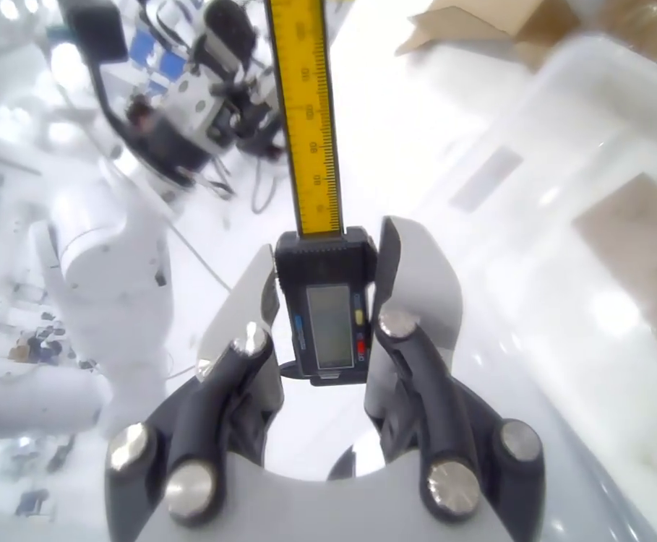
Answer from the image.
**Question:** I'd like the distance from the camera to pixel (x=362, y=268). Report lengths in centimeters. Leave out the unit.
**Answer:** 11.9

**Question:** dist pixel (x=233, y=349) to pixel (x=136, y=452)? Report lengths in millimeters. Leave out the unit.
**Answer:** 28

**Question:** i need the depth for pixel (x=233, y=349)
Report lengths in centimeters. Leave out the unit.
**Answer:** 8.7

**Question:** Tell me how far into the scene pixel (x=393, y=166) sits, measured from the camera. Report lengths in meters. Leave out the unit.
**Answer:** 0.482

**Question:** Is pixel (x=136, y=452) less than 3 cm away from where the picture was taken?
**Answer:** no

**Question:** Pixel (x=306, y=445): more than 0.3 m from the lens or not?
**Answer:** yes

